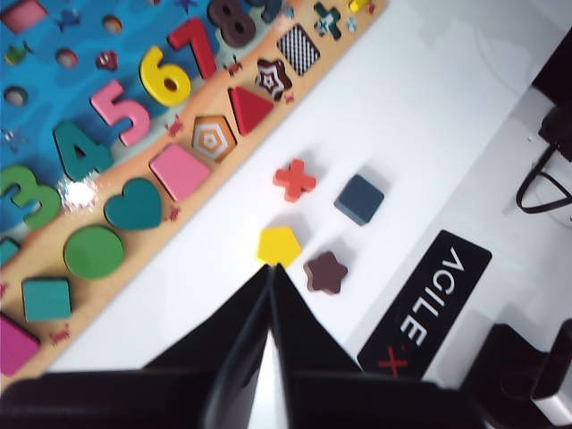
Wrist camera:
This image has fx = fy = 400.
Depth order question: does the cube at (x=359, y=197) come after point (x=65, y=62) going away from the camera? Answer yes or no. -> Yes.
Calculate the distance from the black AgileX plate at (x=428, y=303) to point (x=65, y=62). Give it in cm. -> 31.2
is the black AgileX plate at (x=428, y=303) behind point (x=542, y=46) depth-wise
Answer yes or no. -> No.
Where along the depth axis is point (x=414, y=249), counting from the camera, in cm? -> 33.9
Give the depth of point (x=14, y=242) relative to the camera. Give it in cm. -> 23.2
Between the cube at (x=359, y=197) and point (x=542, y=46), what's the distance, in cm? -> 30.2
